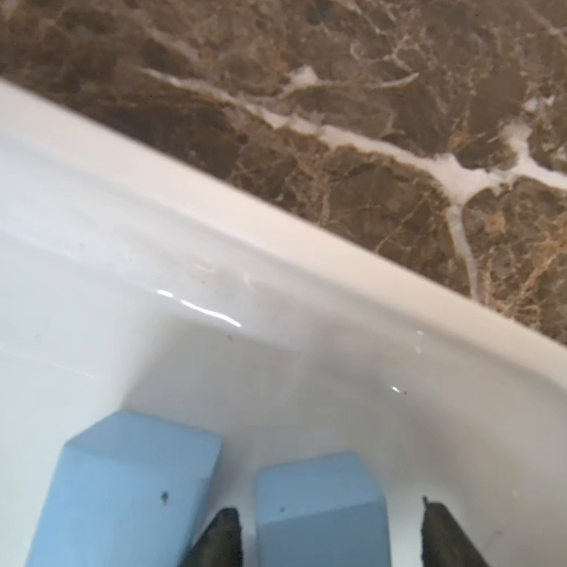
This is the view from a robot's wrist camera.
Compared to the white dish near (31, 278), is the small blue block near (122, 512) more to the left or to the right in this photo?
Right
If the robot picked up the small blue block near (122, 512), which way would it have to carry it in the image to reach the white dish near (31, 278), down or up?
Up
